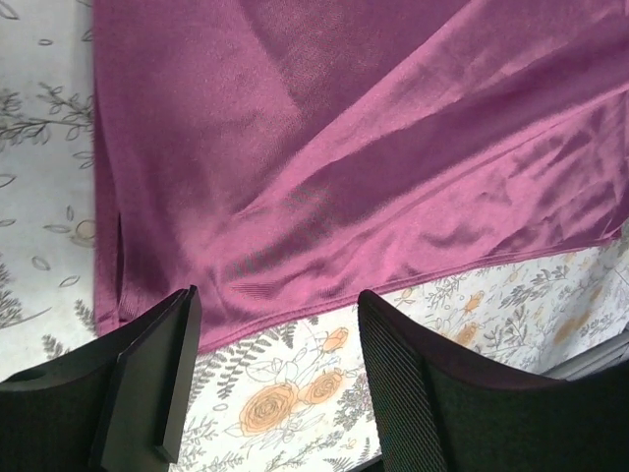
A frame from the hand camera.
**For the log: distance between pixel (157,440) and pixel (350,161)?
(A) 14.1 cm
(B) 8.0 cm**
A

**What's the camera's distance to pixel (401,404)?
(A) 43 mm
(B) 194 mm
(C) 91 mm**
C

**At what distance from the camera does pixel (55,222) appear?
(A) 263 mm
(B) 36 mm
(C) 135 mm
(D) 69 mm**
C

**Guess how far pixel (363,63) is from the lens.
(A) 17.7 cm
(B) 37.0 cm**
A

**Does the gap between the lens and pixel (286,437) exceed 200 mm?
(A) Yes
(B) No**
A

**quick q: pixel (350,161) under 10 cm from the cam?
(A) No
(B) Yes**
A

